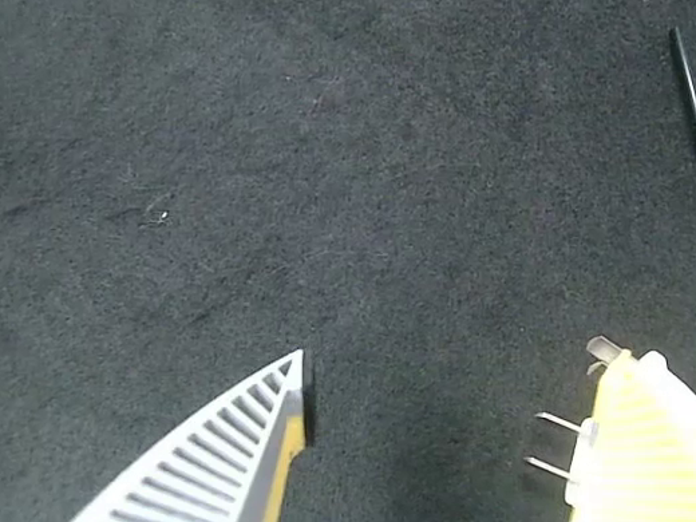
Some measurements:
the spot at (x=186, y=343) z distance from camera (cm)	17.5
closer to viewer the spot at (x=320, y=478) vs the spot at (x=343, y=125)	spot at (x=320, y=478)
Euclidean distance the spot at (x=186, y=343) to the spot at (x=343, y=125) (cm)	8.5
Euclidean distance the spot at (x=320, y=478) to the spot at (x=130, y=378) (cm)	6.0
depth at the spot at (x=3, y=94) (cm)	20.0
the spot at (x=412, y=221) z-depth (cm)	18.9
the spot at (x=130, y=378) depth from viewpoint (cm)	17.2
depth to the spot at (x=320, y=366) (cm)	17.4
